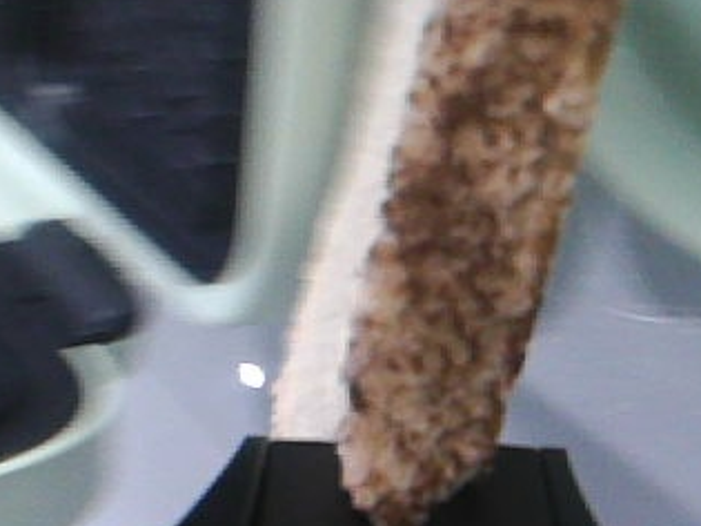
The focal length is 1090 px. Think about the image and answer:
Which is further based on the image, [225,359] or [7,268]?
[225,359]

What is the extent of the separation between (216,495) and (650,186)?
0.13 meters

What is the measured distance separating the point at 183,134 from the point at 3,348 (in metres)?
0.07

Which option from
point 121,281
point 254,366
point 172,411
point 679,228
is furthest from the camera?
point 172,411

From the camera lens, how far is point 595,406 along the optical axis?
25.1cm

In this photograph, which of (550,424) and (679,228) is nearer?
(679,228)

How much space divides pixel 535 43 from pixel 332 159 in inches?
5.92

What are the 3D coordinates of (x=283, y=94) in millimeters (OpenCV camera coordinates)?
(-14, -35, 229)

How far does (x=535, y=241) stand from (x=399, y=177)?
1.3 centimetres

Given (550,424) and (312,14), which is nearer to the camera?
(312,14)

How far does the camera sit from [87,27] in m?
0.31

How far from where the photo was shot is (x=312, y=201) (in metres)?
0.24

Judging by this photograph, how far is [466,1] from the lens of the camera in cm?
9.1

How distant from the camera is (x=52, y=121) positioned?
13.05 inches

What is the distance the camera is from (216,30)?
26.0cm

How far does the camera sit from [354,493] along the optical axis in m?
0.10

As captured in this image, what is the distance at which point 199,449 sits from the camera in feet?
1.34

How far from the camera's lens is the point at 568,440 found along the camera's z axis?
0.847ft

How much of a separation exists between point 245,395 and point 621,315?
0.17 metres

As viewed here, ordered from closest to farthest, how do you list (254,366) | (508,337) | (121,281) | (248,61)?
1. (508,337)
2. (248,61)
3. (121,281)
4. (254,366)

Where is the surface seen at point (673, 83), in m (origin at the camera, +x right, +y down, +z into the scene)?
(0.064, -0.036, 0.215)

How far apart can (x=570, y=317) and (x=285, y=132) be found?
0.08m

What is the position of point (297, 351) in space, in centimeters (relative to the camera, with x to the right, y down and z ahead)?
(-0.9, 1.6, 19.4)
